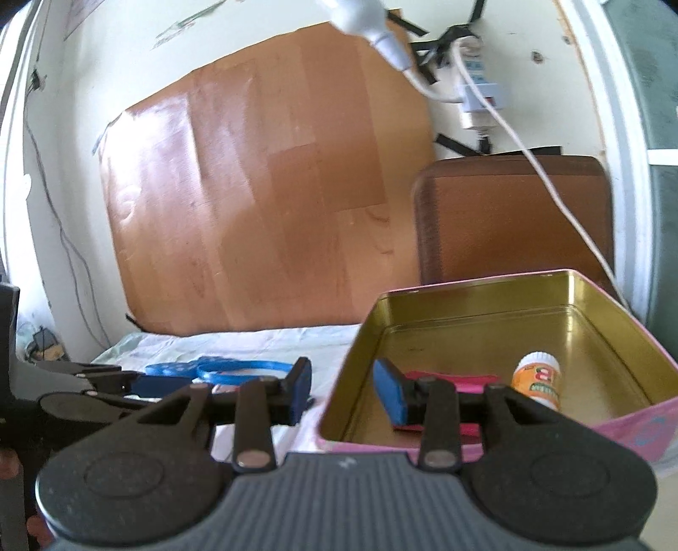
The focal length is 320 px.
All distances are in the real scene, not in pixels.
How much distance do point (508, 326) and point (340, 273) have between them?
29.0cm

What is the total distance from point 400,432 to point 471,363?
140 millimetres

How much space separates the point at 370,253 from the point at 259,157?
0.830 ft

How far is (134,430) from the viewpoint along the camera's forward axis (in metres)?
0.056

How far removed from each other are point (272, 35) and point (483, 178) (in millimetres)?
449

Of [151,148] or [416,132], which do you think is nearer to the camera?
[416,132]

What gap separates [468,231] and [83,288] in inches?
39.57

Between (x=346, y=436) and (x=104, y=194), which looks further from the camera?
(x=104, y=194)

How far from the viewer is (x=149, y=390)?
0.197 m

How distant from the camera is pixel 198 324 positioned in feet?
2.101

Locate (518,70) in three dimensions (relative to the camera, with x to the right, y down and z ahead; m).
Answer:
(0.287, -0.373, 0.371)

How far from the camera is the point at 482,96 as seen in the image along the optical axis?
32.3 centimetres

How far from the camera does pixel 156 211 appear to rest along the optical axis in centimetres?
56.6

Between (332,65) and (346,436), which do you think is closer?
(346,436)

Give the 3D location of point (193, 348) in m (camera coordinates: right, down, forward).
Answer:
(-0.309, 0.111, 0.572)

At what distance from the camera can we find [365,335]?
371 millimetres

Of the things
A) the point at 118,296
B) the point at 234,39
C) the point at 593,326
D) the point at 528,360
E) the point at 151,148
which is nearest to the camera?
the point at 528,360

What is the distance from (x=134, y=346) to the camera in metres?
0.643

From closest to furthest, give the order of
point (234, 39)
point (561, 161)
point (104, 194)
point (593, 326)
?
1. point (593, 326)
2. point (561, 161)
3. point (234, 39)
4. point (104, 194)

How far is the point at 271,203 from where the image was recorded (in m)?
0.510

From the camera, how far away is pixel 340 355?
451mm

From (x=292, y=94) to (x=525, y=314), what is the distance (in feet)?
1.672

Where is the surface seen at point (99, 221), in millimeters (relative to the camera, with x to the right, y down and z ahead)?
(-656, -191, 628)
